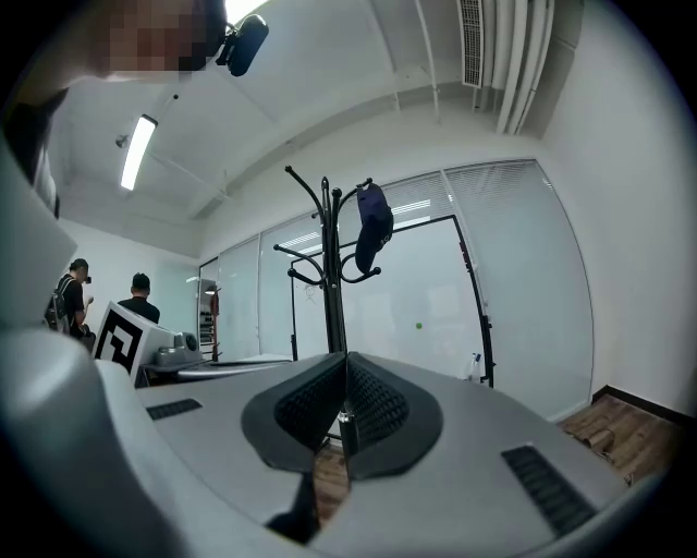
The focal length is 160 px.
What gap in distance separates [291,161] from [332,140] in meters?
0.673

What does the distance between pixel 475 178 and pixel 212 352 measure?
3360mm

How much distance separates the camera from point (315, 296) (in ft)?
3.584

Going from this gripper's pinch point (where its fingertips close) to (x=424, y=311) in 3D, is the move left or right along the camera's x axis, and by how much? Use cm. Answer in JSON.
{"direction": "right", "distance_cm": 40.8}

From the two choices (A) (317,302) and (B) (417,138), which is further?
(B) (417,138)

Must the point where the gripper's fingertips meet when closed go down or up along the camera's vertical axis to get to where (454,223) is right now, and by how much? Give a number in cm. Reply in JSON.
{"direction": "up", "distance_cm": 34.2}

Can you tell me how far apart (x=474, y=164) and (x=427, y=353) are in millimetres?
1712

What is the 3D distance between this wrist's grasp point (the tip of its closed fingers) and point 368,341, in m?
0.869

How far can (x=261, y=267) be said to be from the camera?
1837 mm

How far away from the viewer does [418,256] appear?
88.0 cm

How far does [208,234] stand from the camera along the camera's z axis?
2.644 m

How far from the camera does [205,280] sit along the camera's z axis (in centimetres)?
255.5

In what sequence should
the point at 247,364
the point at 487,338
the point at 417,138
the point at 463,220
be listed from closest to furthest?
the point at 247,364 → the point at 487,338 → the point at 463,220 → the point at 417,138

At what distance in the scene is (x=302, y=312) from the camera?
1.116 metres

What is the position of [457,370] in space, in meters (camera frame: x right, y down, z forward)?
(0.567, 0.497, 0.696)

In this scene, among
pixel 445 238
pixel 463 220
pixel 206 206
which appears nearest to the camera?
pixel 445 238

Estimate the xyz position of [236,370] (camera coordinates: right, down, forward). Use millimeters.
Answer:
(-90, 76, 106)

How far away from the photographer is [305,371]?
8.0cm

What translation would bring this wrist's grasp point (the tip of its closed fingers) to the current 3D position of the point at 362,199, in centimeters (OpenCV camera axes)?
(4.4, -26.3, 33.1)

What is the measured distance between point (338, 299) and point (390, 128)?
2182 millimetres

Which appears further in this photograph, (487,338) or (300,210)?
(300,210)

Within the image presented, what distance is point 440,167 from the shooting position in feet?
4.210

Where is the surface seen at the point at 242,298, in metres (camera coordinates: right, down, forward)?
(-1.370, 0.300, 1.891)

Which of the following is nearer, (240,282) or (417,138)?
(417,138)

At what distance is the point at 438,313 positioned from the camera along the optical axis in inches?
31.22

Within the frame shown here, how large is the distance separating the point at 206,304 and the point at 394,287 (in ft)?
11.043

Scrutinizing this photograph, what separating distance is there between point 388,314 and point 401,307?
81 millimetres
